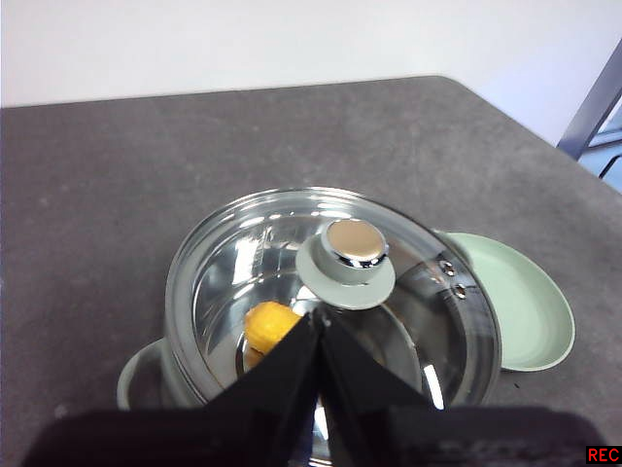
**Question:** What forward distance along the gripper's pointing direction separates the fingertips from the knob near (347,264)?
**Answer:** Approximately 13.6cm.

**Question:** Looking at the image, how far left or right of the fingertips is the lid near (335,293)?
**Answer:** Right 1.1cm.

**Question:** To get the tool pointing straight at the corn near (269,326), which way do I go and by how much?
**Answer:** Left 3.8cm and down 11.9cm.

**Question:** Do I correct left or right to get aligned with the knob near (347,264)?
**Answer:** Right.

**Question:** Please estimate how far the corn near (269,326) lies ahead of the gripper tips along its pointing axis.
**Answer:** Approximately 18.6cm.

